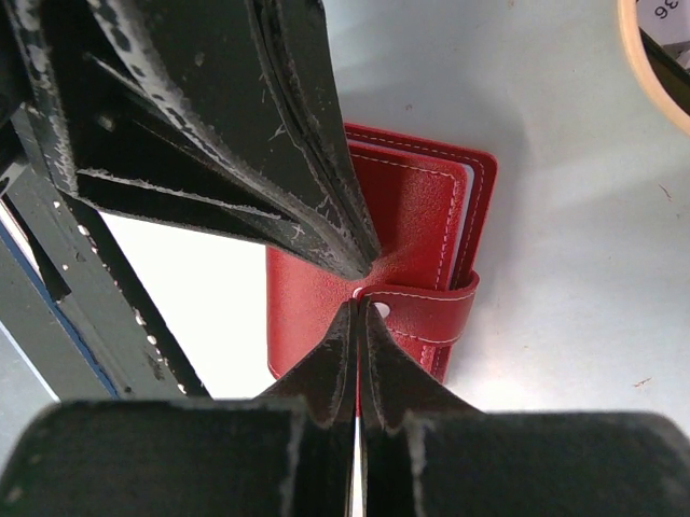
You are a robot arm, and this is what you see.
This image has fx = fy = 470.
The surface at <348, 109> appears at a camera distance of 157 mm.
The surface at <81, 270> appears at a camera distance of 252 mm.
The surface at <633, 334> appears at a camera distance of 153 mm.
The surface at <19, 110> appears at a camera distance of 75 mm.
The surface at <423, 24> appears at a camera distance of 137 mm.
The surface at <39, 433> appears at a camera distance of 33 mm.
